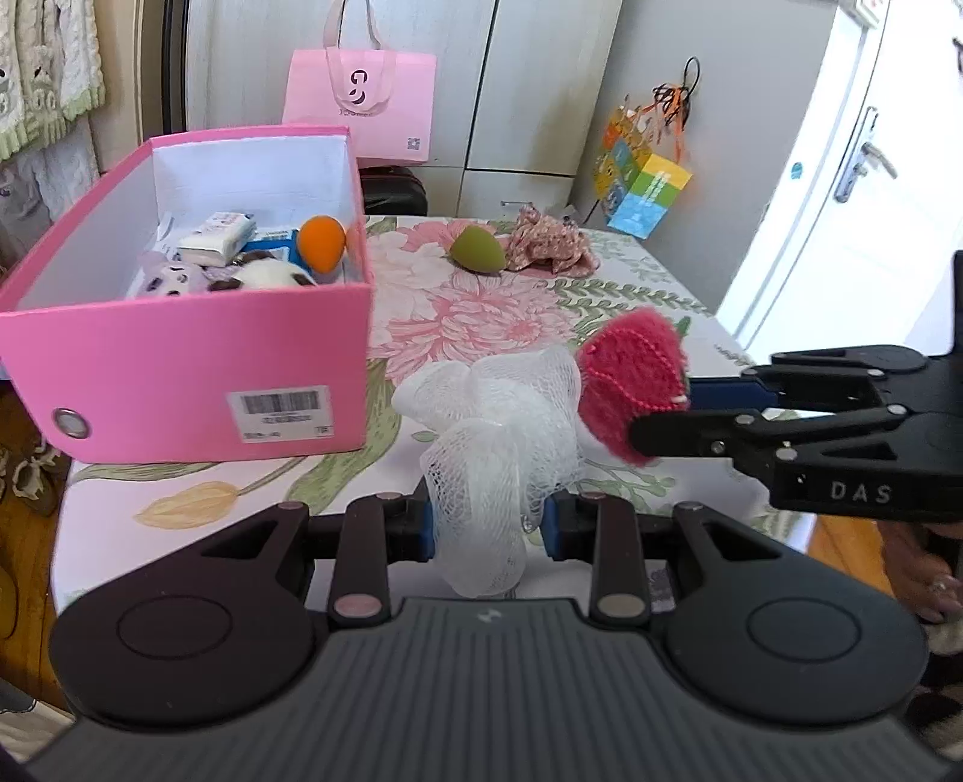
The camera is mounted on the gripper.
What should the robot do to move the colourful bag at (637, 183) to where the green egg-shaped sponge at (476, 248) is? Give the distances along the camera's left/right, up/down and forward/back.
A: right 31.6 cm; down 27.1 cm; back 41.8 cm
B: left 31.6 cm; up 27.1 cm; back 41.8 cm
C: left 31.6 cm; down 27.1 cm; back 41.8 cm
D: right 31.6 cm; up 27.1 cm; back 41.8 cm
C
Considering the location of the pink box at (151, 373), what displacement along the camera's left/right, up/down and forward/back would the pink patterned cloth at (540, 237) need to reach it?
A: right 20.3 cm; up 12.9 cm; back 25.0 cm
B: left 20.3 cm; up 12.9 cm; back 25.0 cm
C: right 20.3 cm; down 12.9 cm; back 25.0 cm
D: left 20.3 cm; down 12.9 cm; back 25.0 cm
D
In image coordinates, is the colourful bag at (637, 183) located right or left of the pink bag at (379, 91)?
A: left
B: right
B
From where the camera sits, is the pink box at (151, 373) closer or farther than the pink bag at (379, 91)?
A: farther
B: closer
B
Does the green egg-shaped sponge span more than 3.3 cm in width?
A: No
B: Yes
B
To drag the pink bag at (379, 91) across to the green egg-shaped sponge, does it go up or down in the image?
A: up
B: down
B
